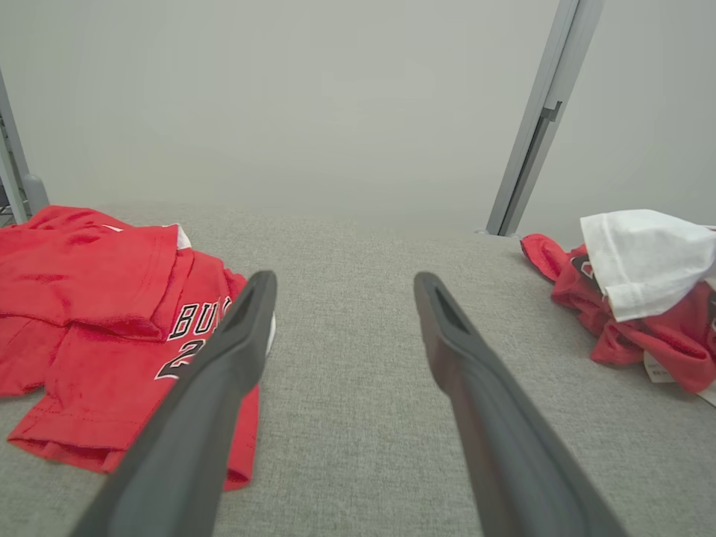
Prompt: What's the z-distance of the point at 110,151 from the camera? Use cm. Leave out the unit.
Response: 71.5

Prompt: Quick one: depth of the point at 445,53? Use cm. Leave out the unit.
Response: 59.7

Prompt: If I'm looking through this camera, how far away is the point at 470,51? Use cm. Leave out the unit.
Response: 59.4

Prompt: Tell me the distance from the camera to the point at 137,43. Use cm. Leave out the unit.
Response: 60.7

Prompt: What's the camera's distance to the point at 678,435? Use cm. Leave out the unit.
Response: 21.8

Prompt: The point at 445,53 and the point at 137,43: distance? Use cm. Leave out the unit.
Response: 52.2

